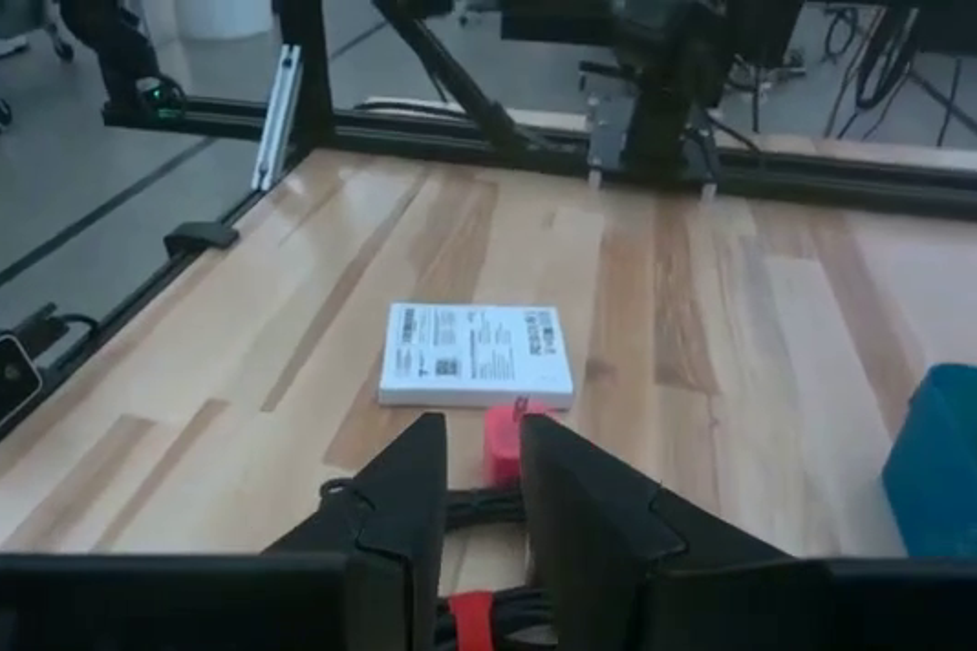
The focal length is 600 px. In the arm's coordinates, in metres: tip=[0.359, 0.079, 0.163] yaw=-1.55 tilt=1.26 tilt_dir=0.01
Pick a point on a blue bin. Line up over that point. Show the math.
Blue bin: pixel (948, 465)
Going straight down, the gripper lands: below the picture
Offset right in the picture ≈ 0.219 m
Offset up in the picture ≈ 0.092 m
Picture right, in the arm's axes = (cos(yaw), sin(yaw)) = (cos(-1.55), sin(-1.55)) = (0.021, -1.000)
Picture up, in the arm's axes = (-sin(yaw), cos(yaw)) = (1.000, 0.021)
Move = offset right × picture right + offset up × picture up = 0.219 × (0.021, -1.000) + 0.092 × (1.000, 0.021) = (0.097, -0.217) m
Goal = tip + move = (0.359, 0.079) + (0.097, -0.217) = (0.456, -0.138) m
Length of the move = √(0.097² + (-0.217)²) = 0.238 m
Already lined up (within 0.02 m)? 0.238 ≥ 0.02, so no
